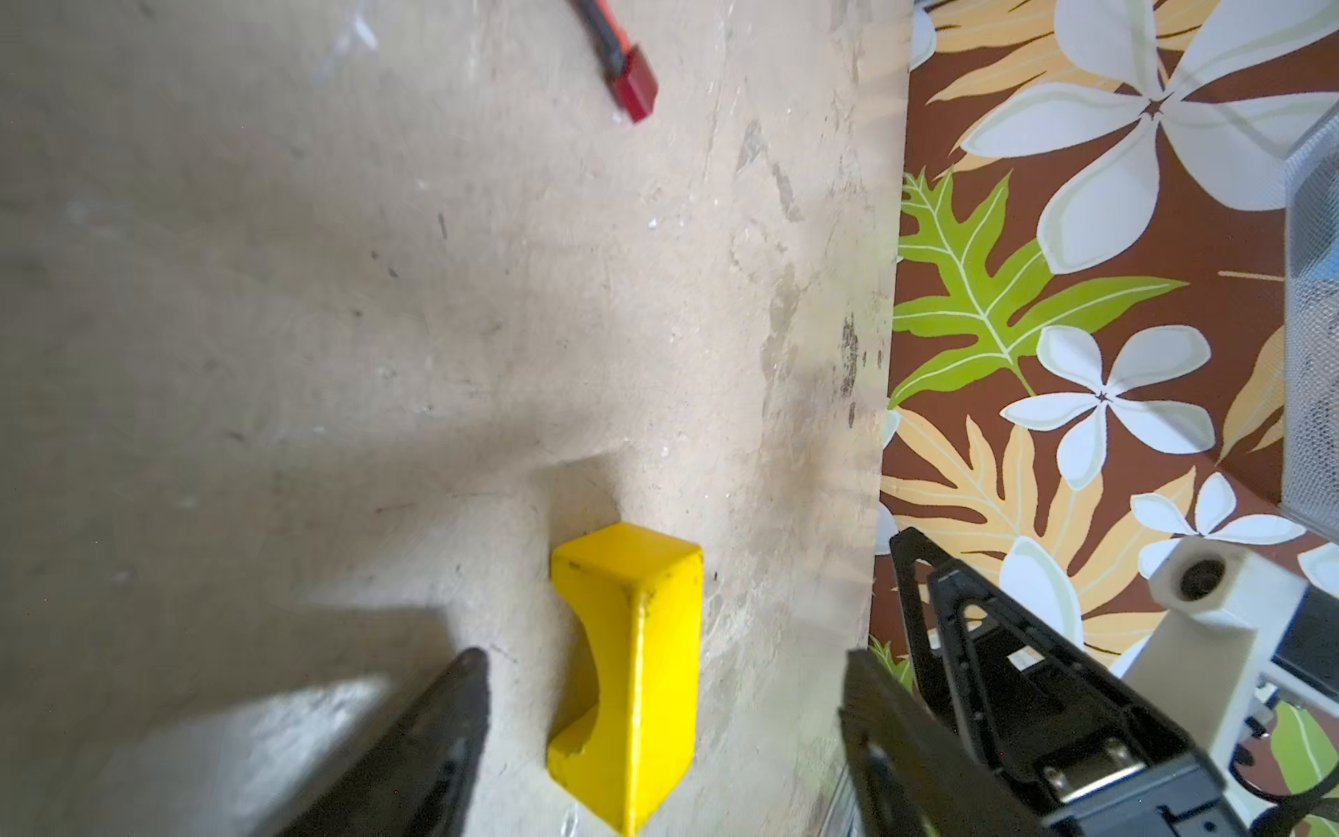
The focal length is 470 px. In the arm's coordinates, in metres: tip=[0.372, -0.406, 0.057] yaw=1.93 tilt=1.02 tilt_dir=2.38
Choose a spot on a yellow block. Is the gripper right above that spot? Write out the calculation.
Yellow block: at (625, 573)
Going straight down, the gripper lands at: (605, 659)
Error right in the image ≈ 0.007 m
Error up in the image ≈ 0.016 m
Image right, in the arm's axes = (cos(yaw), sin(yaw)) = (cos(1.93), sin(1.93)) = (-0.352, 0.936)
Image up, in the arm's axes = (-sin(yaw), cos(yaw)) = (-0.936, -0.352)
Move = error right · image right + error up · image up = 0.007 · (-0.352, 0.936) + 0.016 · (-0.936, -0.352) = (-0.017, 0.001) m
Goal = tip + move = (0.372, -0.406) + (-0.017, 0.001) = (0.355, -0.405) m
Distance to move = √((-0.017)² + 0.001²) = 0.017 m
Lined up (within 0.02 m)? 0.017 < 0.02, so yes
